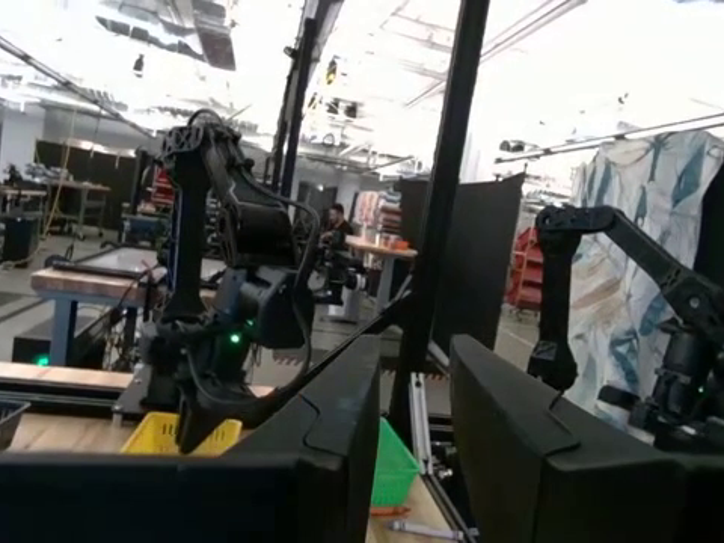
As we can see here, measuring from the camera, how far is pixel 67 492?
34 mm

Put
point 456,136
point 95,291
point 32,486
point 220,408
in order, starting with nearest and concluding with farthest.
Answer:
1. point 32,486
2. point 220,408
3. point 456,136
4. point 95,291

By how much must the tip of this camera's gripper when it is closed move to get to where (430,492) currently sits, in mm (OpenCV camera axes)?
(77, 269, 523)

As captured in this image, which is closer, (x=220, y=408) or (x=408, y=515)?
(x=220, y=408)

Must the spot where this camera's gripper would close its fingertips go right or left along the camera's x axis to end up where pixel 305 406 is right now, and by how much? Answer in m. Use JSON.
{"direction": "left", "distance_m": 0.021}

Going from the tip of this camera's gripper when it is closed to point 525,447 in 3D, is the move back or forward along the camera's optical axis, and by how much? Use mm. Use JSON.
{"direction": "back", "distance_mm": 47}

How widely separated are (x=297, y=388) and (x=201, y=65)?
5068 mm

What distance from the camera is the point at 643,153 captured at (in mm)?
2040

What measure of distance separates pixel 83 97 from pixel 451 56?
17.576 feet

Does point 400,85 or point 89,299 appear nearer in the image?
point 89,299

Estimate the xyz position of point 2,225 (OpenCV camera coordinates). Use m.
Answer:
(-3.721, -0.476, 5.097)

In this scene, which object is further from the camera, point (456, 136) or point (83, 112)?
point (83, 112)

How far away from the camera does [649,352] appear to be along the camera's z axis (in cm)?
186.3

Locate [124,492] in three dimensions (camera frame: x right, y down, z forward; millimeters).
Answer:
(-17, 16, 34)

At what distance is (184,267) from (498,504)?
26.38 inches

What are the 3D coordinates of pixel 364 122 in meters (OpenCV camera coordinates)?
(0.025, -1.471, 4.846)

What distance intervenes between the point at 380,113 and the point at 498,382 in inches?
197.08

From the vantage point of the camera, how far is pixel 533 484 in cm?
6.1

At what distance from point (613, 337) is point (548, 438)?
228.9 cm

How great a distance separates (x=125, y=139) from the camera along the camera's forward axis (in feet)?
16.842

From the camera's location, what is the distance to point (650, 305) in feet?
6.195

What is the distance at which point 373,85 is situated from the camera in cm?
476.5

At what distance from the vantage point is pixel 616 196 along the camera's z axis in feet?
7.091

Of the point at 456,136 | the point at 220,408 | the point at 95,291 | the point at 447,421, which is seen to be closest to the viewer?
the point at 220,408

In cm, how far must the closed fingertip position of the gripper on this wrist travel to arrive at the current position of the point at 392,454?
58.0

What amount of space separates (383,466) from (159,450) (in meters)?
0.288

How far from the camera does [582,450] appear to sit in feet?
0.189
